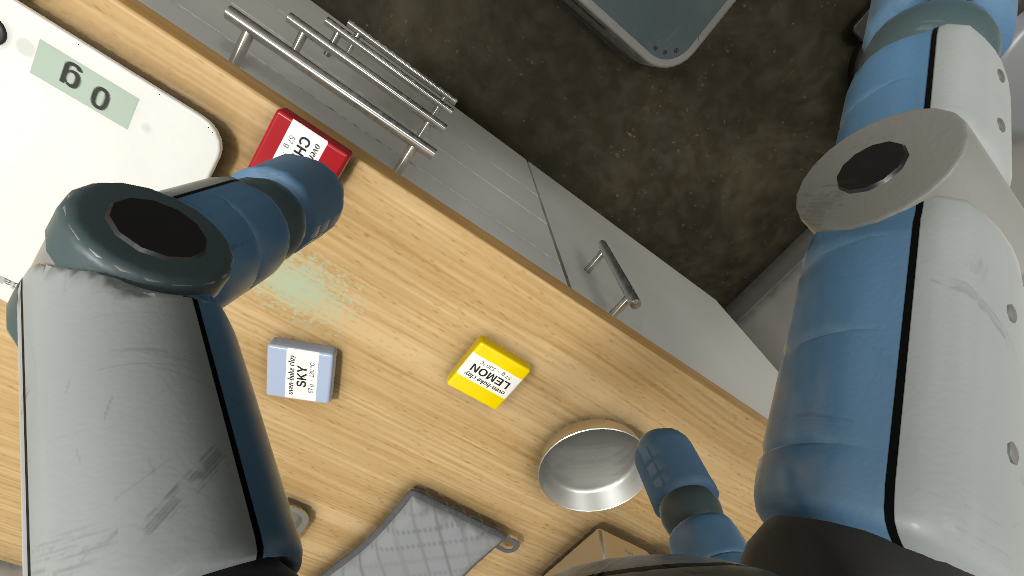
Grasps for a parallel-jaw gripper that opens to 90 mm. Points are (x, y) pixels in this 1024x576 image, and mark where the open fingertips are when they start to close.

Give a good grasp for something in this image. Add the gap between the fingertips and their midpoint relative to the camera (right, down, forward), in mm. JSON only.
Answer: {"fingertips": [[259, 360], [347, 374]], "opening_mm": 77, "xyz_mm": [-185, 71, 446]}

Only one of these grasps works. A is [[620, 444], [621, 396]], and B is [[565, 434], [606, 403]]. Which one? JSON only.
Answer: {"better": "A", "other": "slips"}

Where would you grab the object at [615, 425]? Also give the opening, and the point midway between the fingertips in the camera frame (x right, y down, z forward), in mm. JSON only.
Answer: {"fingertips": [[581, 398], [589, 439]], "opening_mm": 52, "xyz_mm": [72, 128, 487]}

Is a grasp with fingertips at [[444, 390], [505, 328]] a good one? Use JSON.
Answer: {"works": true}

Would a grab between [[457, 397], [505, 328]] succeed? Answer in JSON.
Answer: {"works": true}

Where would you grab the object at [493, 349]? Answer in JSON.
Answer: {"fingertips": [[453, 349], [521, 388]]}

